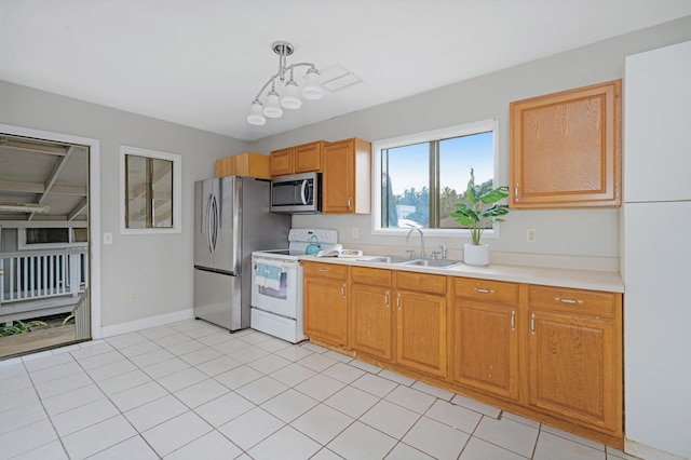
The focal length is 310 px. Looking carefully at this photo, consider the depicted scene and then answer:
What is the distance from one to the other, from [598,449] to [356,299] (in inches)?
71.7

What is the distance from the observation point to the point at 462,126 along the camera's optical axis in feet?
9.35

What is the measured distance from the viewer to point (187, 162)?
13.6 ft

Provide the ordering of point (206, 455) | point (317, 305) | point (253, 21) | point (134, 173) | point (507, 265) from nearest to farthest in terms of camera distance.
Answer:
point (206, 455), point (253, 21), point (507, 265), point (317, 305), point (134, 173)

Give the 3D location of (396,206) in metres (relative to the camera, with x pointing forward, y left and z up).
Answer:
(3.46, -0.58, 0.26)

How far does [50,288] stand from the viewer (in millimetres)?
3816

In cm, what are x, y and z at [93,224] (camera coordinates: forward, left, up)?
(334, 273, 6)

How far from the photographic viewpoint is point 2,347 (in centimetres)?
306

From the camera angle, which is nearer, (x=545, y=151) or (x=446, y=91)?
(x=545, y=151)

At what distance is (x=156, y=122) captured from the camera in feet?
12.6

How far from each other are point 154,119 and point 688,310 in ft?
16.5

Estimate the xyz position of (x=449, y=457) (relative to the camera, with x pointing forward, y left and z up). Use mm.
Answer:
(1658, -560, -1222)

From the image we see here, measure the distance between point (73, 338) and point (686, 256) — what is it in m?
5.12

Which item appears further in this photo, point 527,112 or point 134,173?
point 134,173

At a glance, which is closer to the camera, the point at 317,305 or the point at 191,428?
the point at 191,428

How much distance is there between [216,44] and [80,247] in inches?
127

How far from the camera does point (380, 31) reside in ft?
6.98

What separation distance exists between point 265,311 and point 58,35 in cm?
291

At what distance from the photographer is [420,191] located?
3.28 m

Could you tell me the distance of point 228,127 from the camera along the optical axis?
424cm

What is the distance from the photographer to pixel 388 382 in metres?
2.48

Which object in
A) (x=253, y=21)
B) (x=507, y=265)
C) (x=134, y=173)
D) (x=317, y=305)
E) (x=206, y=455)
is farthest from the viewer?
(x=134, y=173)

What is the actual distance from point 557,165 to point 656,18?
41.5 inches
